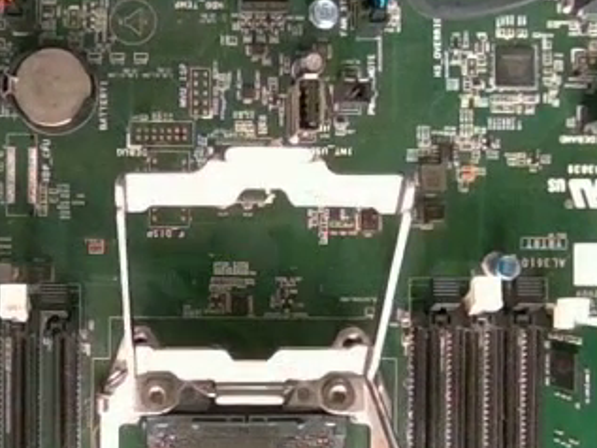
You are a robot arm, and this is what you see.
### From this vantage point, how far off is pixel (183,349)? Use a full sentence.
Pixel (183,349) has a depth from the camera of 18.2 centimetres.

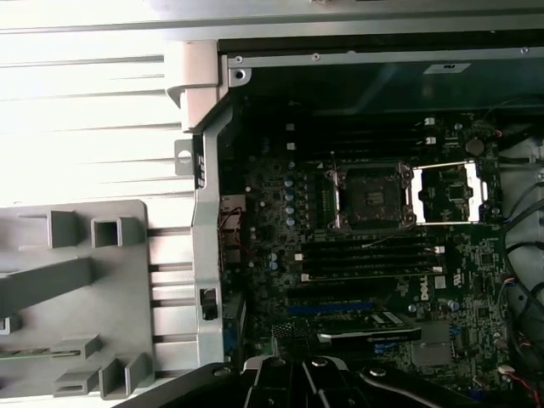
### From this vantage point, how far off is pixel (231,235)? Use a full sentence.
Pixel (231,235) has a depth from the camera of 34.4 centimetres.

